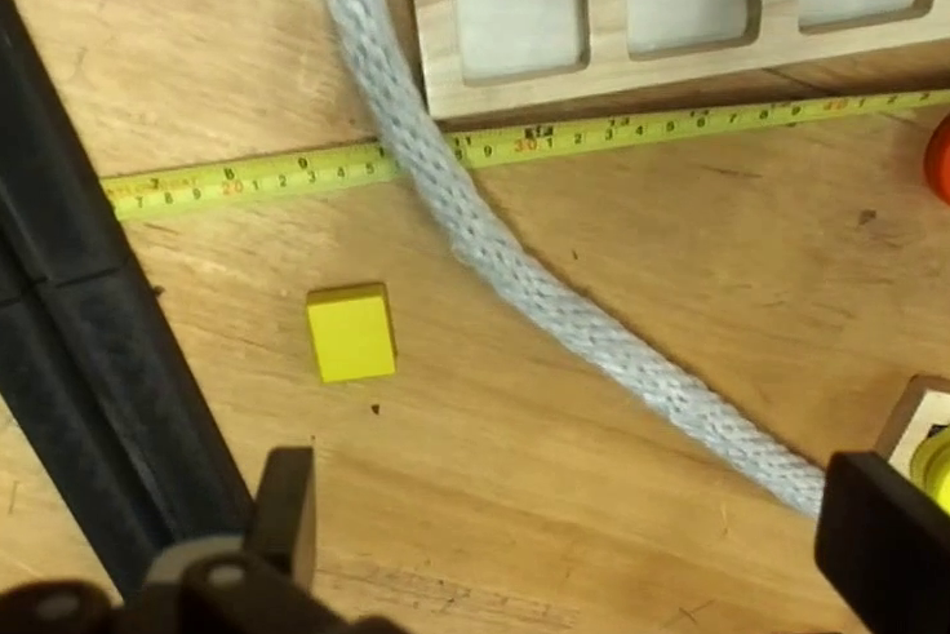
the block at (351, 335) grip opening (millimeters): 30
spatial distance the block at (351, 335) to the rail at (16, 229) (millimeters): 118
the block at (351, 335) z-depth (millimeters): 335
